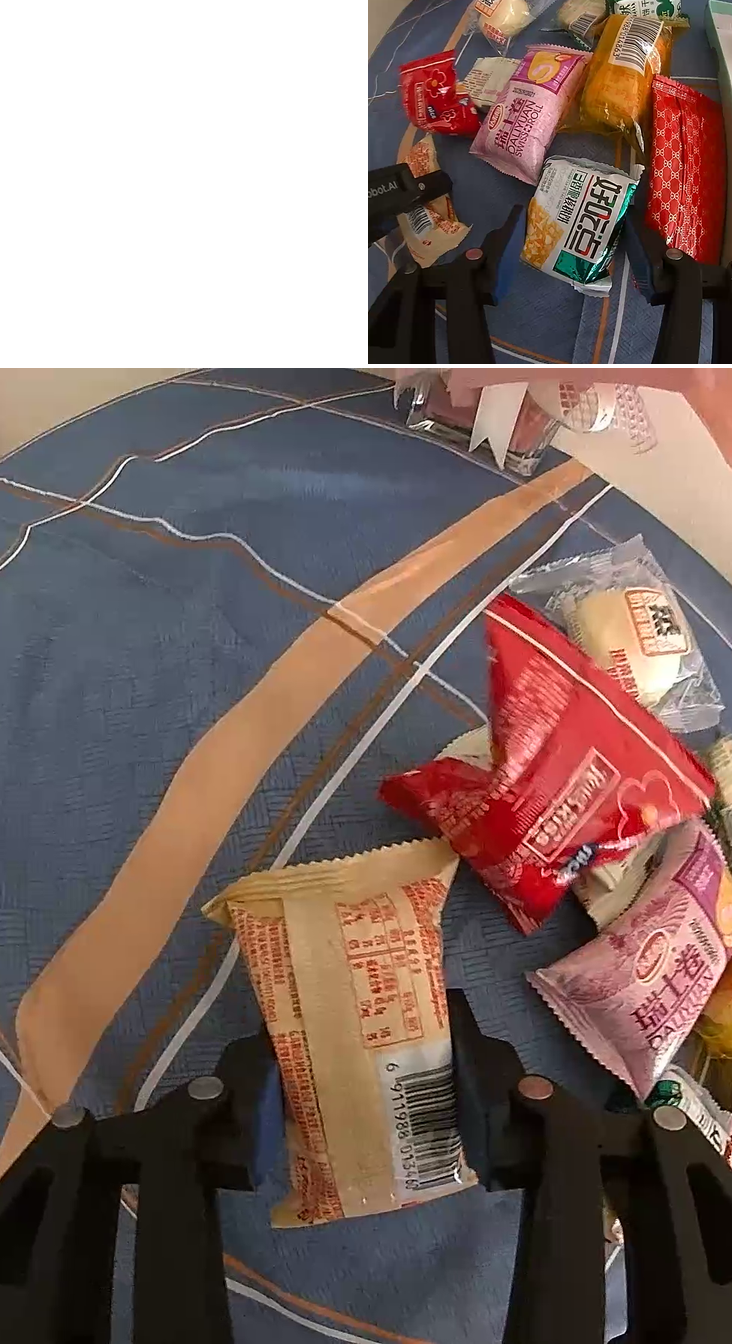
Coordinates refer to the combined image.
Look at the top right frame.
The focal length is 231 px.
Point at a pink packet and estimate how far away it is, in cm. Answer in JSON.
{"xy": [529, 110], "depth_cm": 14.0}
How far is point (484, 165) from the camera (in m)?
0.173
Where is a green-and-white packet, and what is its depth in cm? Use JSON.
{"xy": [578, 219], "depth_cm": 10.9}
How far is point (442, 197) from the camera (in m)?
0.148
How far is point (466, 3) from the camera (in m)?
0.299
